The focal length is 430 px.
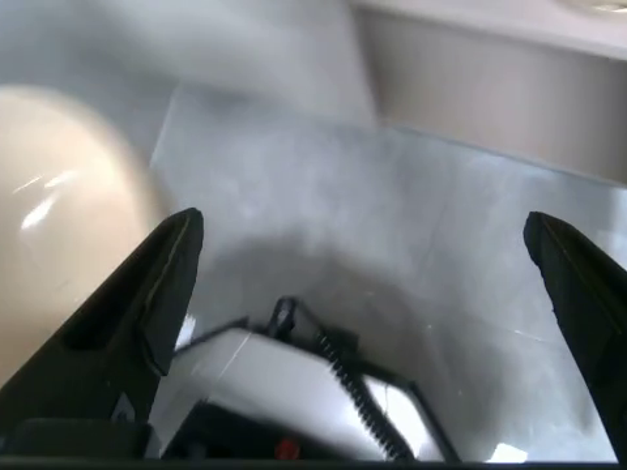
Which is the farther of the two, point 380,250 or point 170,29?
point 380,250

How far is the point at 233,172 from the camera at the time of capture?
31.54 inches

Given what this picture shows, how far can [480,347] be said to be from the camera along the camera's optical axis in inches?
26.39

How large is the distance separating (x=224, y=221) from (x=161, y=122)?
22.8 centimetres

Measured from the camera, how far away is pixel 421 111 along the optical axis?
59.5 cm

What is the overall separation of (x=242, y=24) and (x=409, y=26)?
30.3 centimetres

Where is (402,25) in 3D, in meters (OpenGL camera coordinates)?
(0.129, 0.300, -0.607)

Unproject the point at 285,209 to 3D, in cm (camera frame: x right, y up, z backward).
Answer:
(-4.8, 4.6, -77.2)

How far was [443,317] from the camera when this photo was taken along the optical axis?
2.258 feet

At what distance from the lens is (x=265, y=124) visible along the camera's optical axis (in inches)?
31.07

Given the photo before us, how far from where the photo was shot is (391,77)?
1.990 ft

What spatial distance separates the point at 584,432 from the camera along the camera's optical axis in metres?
0.623

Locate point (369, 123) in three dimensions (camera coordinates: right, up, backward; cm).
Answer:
(7.8, 15.6, -59.5)

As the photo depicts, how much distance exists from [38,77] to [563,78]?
70.0cm

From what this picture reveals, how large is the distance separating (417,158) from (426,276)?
0.647 feet

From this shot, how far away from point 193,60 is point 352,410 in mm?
477

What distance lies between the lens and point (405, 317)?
2.313ft

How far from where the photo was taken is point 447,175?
27.55 inches

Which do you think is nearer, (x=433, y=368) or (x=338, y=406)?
(x=338, y=406)

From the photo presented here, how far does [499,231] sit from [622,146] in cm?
20.6

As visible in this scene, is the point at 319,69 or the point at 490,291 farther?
the point at 490,291
